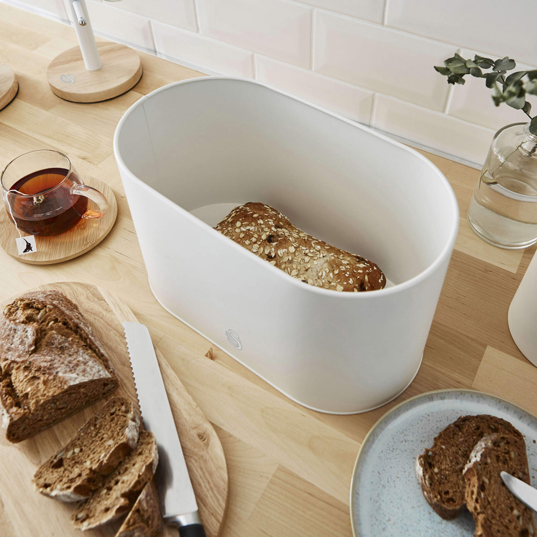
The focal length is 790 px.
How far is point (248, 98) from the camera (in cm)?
84.6
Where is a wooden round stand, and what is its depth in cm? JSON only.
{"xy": [98, 80], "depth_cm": 112.6}
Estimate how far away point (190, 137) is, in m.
0.878
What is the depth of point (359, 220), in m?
0.867
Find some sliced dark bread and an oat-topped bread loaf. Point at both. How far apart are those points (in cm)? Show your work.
Sliced dark bread: pixel (454, 460), depth: about 70.8 cm
Oat-topped bread loaf: pixel (298, 251), depth: about 83.6 cm
Offset in the image plane: about 23.4 cm
Depth offset = 83.6 - 70.8 = 12.8 cm
Distance = sqrt(offset in the image plane^2 + depth offset^2) = sqrt(23.4^2 + 12.8^2) = 26.7 cm
